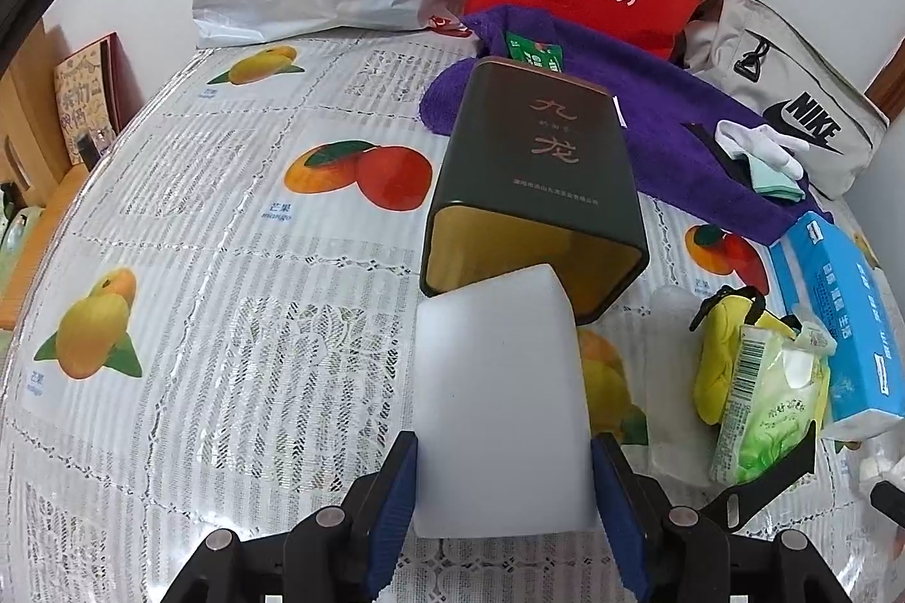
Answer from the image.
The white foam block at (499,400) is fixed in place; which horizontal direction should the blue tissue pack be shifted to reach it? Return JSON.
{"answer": "left"}

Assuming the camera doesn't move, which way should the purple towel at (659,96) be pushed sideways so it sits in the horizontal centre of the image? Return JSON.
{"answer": "left"}

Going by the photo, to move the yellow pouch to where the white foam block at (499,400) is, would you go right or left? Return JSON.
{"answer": "left"}

